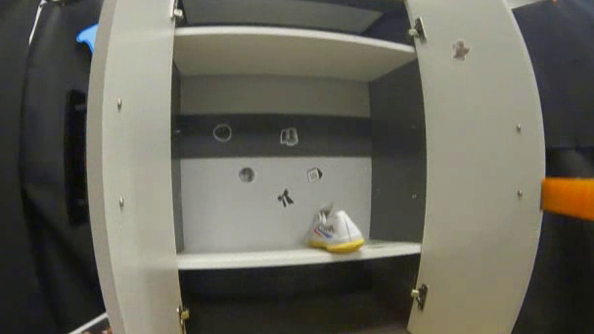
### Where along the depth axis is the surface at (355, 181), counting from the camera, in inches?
32.8 in.

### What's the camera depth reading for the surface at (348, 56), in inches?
24.5 in.

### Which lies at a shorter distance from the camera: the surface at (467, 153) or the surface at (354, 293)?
The surface at (467, 153).

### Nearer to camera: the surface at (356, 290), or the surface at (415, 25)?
The surface at (415, 25).

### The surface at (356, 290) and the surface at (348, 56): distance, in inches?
24.9 in.

